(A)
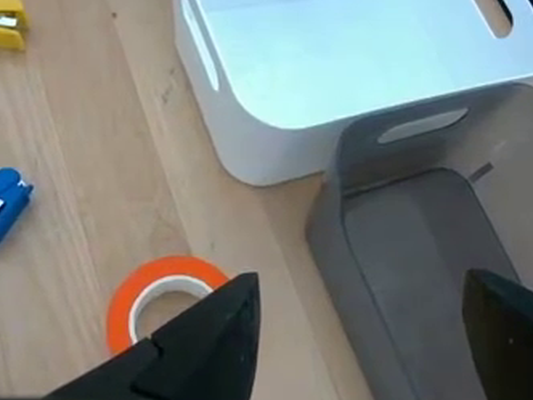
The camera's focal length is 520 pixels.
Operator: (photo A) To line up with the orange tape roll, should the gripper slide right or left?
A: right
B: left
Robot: B: left
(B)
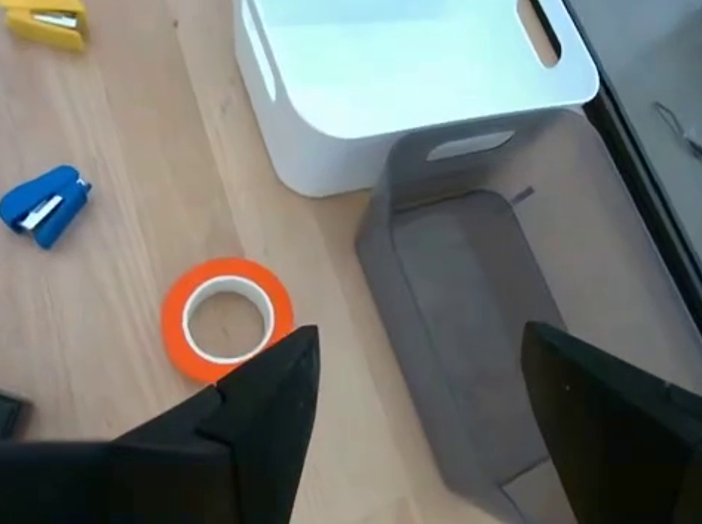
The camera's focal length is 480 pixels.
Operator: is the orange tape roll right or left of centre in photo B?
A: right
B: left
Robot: B: left
